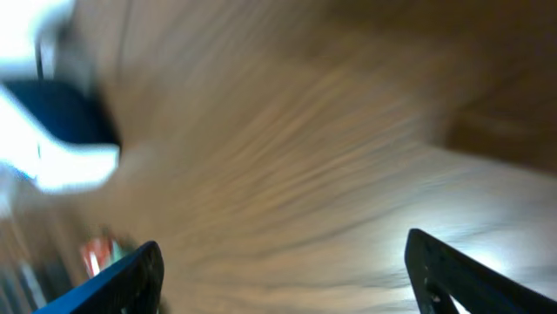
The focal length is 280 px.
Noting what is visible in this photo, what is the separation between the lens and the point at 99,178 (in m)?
0.340

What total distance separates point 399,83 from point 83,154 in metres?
0.274

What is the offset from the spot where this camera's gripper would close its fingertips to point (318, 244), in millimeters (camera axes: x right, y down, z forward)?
(26, 19, 77)

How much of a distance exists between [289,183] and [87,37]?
0.871 ft

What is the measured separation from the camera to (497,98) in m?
0.105

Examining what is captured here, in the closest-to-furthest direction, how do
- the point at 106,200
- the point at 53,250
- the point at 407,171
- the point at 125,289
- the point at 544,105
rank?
the point at 125,289, the point at 544,105, the point at 407,171, the point at 106,200, the point at 53,250

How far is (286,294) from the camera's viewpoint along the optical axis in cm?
19.8

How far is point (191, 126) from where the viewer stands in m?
0.218

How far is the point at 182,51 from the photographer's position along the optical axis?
0.204 m

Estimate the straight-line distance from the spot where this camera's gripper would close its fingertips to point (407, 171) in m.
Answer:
0.076

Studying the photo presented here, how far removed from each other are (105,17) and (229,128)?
0.174 meters

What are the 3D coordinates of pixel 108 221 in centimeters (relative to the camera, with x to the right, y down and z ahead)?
(-21.9, 8.5, 36.6)

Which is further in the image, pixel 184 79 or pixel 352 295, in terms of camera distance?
pixel 184 79

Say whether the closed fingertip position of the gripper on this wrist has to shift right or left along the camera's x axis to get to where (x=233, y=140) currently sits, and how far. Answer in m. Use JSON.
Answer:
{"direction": "left", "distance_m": 0.029}

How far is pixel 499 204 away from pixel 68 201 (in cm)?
54.3

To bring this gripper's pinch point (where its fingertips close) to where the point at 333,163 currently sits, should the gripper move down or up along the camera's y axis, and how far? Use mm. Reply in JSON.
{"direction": "up", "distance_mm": 31}

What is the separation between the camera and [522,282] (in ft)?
0.373

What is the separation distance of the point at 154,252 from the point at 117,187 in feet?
0.890

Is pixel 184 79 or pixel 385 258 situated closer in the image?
pixel 385 258

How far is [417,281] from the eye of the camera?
8.9 centimetres

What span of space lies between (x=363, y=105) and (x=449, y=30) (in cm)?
4.4

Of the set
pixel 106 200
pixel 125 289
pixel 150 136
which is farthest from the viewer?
pixel 106 200

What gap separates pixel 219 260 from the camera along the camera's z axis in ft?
0.775

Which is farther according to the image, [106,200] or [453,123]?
[106,200]

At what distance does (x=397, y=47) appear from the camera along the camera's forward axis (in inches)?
4.78

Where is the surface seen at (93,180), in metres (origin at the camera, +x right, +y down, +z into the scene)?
(-0.236, 0.032, 0.362)

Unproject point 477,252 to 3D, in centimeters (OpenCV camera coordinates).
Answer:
(8.7, 4.2, 12.1)
